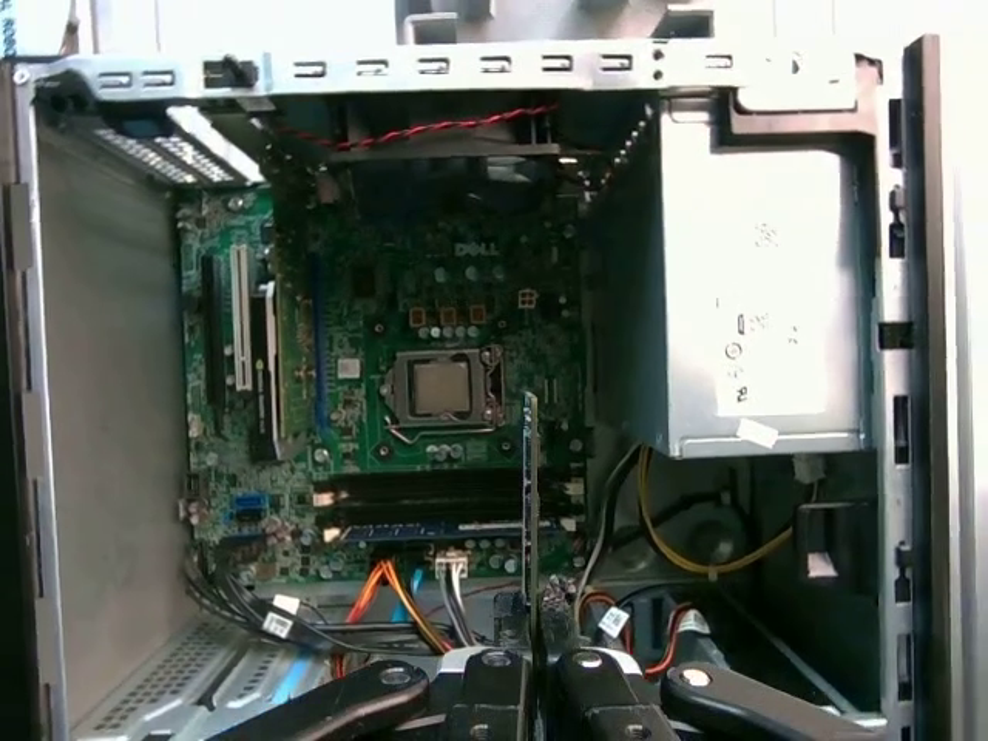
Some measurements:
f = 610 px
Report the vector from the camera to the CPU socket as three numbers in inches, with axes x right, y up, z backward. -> (-1.4, -0.2, -14.6)
